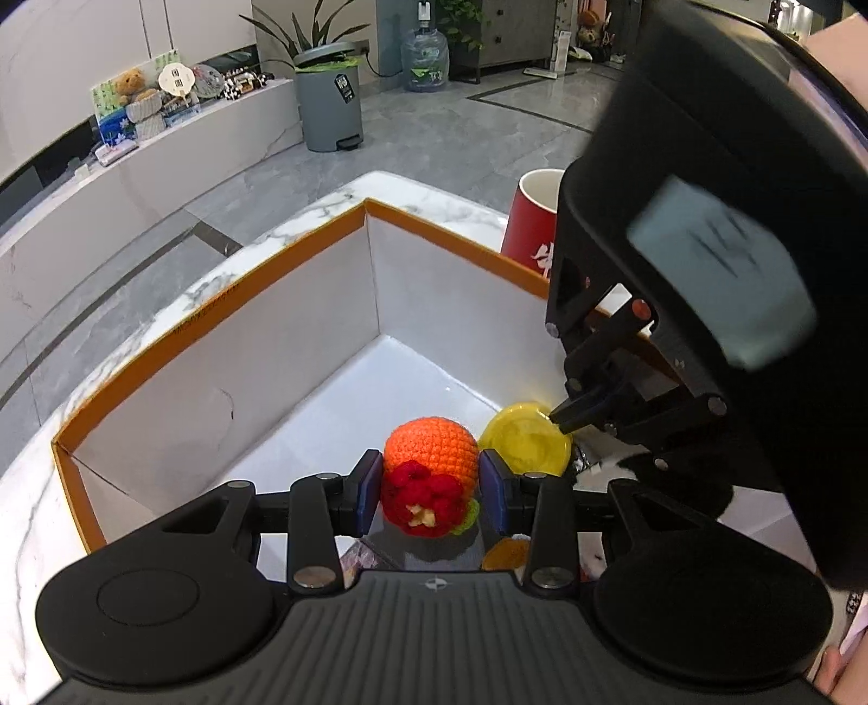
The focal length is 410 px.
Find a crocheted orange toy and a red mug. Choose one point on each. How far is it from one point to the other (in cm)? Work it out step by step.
Crocheted orange toy: pixel (432, 456), depth ≈ 13.6 cm
Red mug: pixel (529, 241), depth ≈ 27.3 cm
Offset across the image ≈ 13.6 cm
Depth offset = 27.3 - 13.6 = 13.7 cm
Straight-line distance = √(offset across the image² + depth offset²) = √(13.6² + 13.7²) = 19.3 cm
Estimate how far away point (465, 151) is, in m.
1.415
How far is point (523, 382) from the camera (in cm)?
22.5
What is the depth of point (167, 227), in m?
1.138
